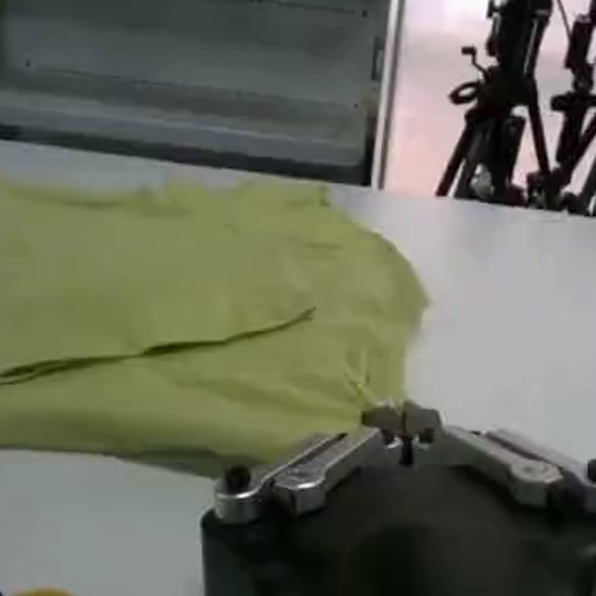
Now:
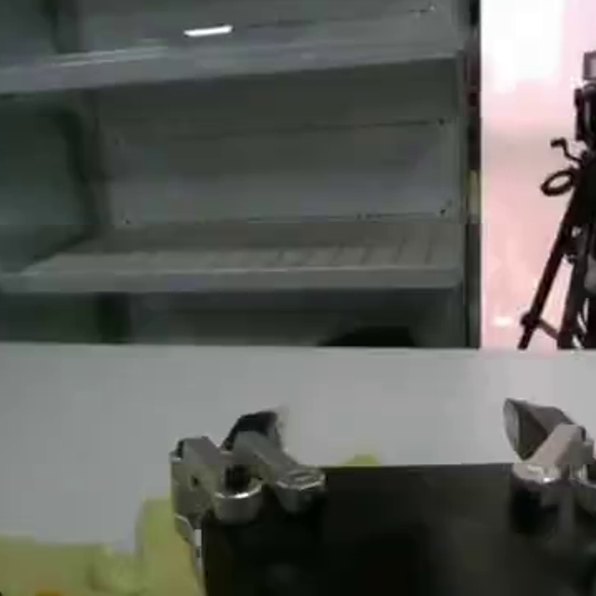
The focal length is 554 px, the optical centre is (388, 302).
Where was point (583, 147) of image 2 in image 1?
[493, 61]
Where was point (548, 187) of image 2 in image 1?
[456, 96]
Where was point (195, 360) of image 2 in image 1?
[87, 160]
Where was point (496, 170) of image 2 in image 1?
[411, 73]
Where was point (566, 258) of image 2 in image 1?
[462, 167]
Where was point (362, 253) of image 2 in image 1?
[269, 126]
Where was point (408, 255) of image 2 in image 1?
[313, 133]
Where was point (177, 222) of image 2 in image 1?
[82, 72]
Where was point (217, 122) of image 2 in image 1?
out of view
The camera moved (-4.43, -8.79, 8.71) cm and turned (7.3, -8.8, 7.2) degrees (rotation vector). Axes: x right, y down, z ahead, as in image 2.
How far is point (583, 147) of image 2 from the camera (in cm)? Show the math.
In image 1: (493, 61)
Lens distortion: small
Corrected for the turn = (493, 61) rotated by (-7.3, 8.8, -7.2) degrees = (550, 118)
Shift in x = 550 - 583 = -33 px
Pixels from centre = 550 - 388 = 162 px
Depth = (focal length · move right - pixels from centre · move ahead) / shift = (554 · (-4.43) - 162 · 8.71) / (-33) = (-2454.22 - 1411.02) / (-33) = -3865.24 / (-33) = 117.1 cm
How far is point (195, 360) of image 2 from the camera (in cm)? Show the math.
In image 1: (87, 160)
Lens distortion: small
Corrected for the turn = (87, 160) rotated by (-7.3, 8.8, -7.2) degrees = (184, 270)
Shift in y = 270 - 360 = -90 px
Pixels from centre = 270 - 302 = -32 px
Depth = (focal length · move down - pixels from centre · move ahead) / shift = (554 · (-8.79) - (-32) · 8.71) / (-90) = (-4869.66 - (-278.72)) / (-90) = -4590.94 / (-90) = 51.0 cm
